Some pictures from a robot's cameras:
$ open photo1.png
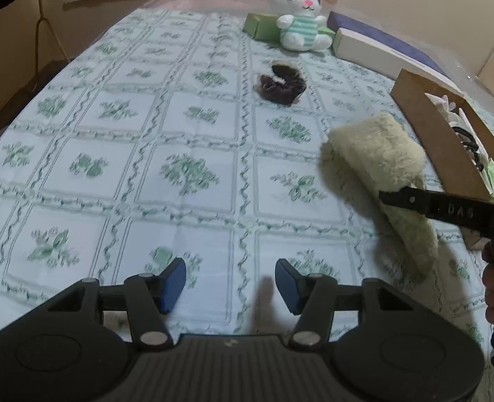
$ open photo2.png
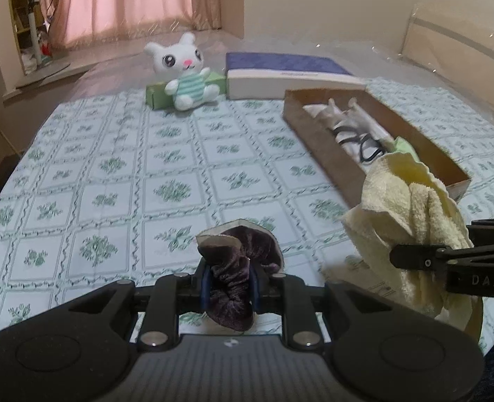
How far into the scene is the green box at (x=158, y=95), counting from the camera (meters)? Roughly 0.540 meters from the viewpoint.
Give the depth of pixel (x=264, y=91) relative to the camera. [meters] The depth is 0.587 meters.
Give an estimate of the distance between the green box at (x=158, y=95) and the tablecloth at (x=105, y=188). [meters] Somewhere around 0.292 meters.
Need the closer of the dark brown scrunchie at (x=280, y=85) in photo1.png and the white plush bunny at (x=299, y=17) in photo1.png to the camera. The closer one is the dark brown scrunchie.
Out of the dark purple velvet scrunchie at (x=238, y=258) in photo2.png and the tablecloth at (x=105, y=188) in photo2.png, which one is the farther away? I think the tablecloth.
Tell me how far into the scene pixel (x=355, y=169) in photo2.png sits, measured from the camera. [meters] Somewhere near 0.322 meters.
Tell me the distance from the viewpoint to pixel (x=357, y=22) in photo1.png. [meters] I'd say 0.571 meters.
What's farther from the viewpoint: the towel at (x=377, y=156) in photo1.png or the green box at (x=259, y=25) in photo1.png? The green box, it's more distant.
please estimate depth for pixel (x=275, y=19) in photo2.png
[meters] It's 1.192 meters away.
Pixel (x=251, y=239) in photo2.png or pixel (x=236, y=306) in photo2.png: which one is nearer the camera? The closer one is pixel (x=236, y=306) in photo2.png.
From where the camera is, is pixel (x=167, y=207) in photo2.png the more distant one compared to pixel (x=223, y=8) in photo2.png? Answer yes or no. No
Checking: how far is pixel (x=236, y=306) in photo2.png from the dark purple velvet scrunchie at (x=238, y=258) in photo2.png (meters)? It's about 0.027 meters.
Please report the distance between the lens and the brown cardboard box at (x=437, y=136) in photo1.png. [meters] Depth: 0.307 meters.
